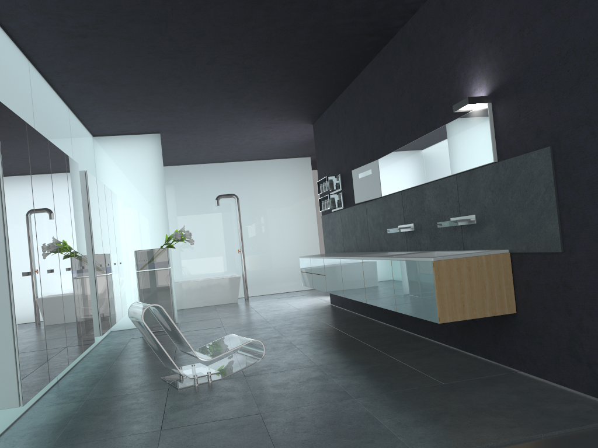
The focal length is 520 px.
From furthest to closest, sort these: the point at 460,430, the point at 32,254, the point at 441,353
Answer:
1. the point at 441,353
2. the point at 32,254
3. the point at 460,430

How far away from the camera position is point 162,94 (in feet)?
25.8

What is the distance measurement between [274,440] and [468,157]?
316cm

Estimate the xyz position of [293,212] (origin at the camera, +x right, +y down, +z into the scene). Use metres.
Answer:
(-0.16, -0.64, 14.64)

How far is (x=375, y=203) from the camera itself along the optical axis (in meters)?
7.61

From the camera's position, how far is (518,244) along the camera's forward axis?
4375 mm

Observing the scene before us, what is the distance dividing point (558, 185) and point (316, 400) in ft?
8.35

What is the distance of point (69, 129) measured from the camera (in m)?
7.98

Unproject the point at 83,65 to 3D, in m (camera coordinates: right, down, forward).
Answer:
(-2.67, -2.11, 6.43)

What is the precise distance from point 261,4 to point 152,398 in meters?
4.04

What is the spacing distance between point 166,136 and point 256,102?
2.73m

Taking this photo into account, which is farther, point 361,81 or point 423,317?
point 361,81

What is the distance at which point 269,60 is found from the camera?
6880 millimetres

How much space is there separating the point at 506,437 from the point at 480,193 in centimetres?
239

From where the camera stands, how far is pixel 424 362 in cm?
521

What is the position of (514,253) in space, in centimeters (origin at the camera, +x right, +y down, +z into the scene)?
(186, 16, 448)

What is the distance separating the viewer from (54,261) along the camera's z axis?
15.9 feet

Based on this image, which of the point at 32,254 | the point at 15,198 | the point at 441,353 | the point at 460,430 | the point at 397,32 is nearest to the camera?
the point at 460,430

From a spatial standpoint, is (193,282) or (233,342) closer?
(233,342)

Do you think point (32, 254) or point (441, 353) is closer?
point (32, 254)

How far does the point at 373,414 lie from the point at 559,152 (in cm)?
238

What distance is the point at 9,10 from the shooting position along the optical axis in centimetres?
491

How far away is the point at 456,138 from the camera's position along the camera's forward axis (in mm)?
5172
